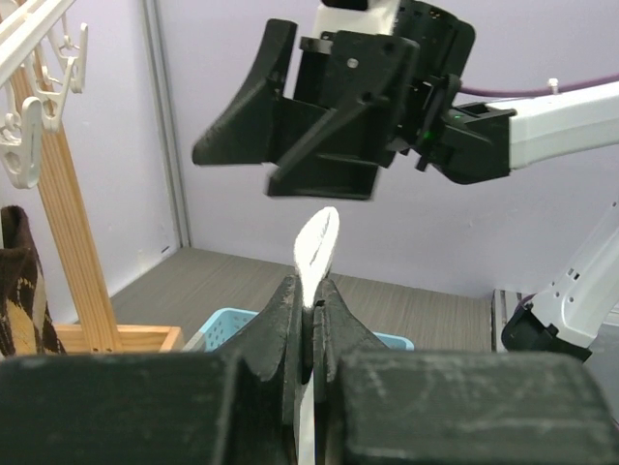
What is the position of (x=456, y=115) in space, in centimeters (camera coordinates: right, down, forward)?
(12.5, -9.9, 35.2)

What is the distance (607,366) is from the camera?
632 mm

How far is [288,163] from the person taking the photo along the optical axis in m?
0.225

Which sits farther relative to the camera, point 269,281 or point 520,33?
point 269,281

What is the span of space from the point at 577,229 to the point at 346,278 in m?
0.435

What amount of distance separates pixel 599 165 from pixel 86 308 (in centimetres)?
83.3

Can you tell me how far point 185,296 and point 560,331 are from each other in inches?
25.24

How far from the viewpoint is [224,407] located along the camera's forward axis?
0.110ft

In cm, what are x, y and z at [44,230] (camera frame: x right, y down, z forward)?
(-44.7, -0.4, 70.1)

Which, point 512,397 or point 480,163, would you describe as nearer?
point 512,397

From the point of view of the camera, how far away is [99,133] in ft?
2.562

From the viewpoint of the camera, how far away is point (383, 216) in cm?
84.3

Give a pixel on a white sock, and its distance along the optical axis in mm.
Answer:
[318,242], 157 mm

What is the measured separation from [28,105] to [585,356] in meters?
0.562

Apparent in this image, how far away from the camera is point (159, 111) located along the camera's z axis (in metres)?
0.915

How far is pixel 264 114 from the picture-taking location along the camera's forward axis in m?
0.290

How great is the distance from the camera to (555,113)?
35.2 cm

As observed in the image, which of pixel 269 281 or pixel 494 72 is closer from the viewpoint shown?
pixel 494 72
